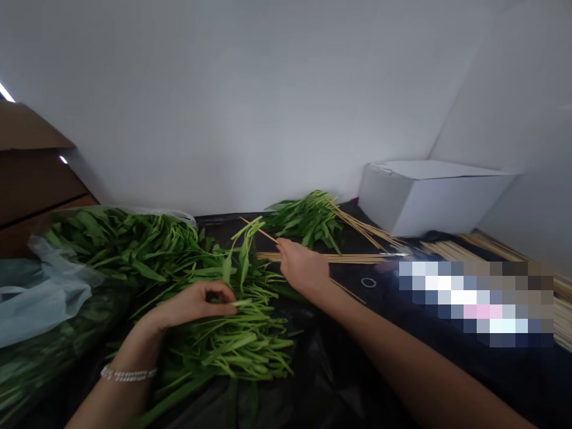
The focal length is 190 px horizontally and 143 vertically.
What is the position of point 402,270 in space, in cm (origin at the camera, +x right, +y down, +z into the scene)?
(23.3, 15.2, 41.7)

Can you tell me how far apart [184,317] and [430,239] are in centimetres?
59.0

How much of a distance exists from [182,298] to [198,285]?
0.034m

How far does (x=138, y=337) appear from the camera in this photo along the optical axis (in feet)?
0.684

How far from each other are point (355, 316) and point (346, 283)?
5.51 inches

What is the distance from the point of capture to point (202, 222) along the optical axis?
26.01 inches

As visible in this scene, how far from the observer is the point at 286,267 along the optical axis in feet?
1.000

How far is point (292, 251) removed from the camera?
11.97 inches

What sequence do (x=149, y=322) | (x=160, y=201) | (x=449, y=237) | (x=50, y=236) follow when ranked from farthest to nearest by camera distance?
(x=160, y=201)
(x=449, y=237)
(x=50, y=236)
(x=149, y=322)

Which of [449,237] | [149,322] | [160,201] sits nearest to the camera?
[149,322]

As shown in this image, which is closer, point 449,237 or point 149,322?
point 149,322

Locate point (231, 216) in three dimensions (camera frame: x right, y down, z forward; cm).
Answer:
(-21.3, 1.2, 69.8)

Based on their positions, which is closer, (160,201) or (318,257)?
(318,257)

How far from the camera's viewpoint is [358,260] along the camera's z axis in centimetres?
46.2

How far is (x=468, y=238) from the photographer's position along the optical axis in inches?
20.88

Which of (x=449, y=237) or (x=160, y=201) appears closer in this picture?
(x=449, y=237)

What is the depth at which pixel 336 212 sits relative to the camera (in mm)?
615

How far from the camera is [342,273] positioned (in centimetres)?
41.8

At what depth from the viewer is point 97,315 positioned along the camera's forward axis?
0.868ft

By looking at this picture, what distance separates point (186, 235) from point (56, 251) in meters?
0.265

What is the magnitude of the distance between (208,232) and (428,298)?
585 millimetres

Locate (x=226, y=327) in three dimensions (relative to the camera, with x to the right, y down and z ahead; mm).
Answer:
(-96, 240, 281)

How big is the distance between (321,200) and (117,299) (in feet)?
1.981
